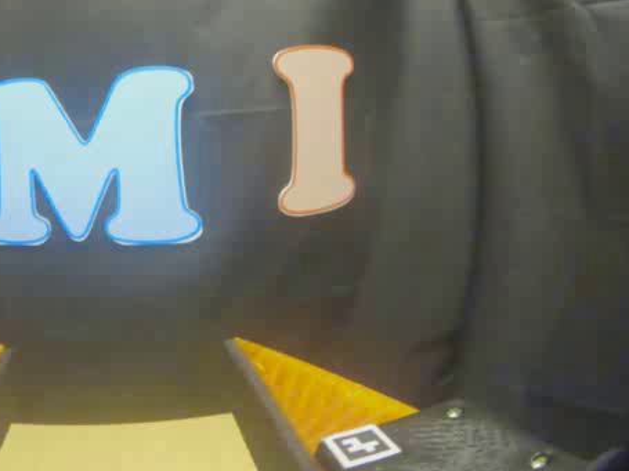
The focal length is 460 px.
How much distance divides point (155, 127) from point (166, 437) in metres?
0.543

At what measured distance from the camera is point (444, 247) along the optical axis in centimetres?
89.6

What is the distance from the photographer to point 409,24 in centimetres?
83.7

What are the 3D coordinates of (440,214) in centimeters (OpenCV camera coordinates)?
(25.3, -3.7, 87.8)

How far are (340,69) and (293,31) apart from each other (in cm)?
11.1

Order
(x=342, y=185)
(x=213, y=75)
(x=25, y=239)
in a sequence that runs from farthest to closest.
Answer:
1. (x=342, y=185)
2. (x=213, y=75)
3. (x=25, y=239)

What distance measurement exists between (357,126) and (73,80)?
481 mm

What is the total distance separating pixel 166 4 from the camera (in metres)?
0.636

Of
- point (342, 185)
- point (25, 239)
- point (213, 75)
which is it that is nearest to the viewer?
point (25, 239)

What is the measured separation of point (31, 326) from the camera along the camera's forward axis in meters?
0.582

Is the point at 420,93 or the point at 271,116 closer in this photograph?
the point at 271,116

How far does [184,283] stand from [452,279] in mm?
553

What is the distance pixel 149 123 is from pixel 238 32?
241 millimetres

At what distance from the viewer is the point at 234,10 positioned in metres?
0.682

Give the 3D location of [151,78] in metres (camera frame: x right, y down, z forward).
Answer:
(-0.228, -0.265, 0.601)

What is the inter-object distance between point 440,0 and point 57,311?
101.2 centimetres

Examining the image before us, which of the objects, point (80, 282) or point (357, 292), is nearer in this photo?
point (80, 282)

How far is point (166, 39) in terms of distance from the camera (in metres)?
0.630

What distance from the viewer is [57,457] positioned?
0.516 metres

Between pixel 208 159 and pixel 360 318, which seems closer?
pixel 208 159

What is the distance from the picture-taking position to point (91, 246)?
59.8 centimetres

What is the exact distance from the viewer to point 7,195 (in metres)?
0.538

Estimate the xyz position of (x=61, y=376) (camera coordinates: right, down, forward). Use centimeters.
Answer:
(-36.6, 26.7, 60.8)
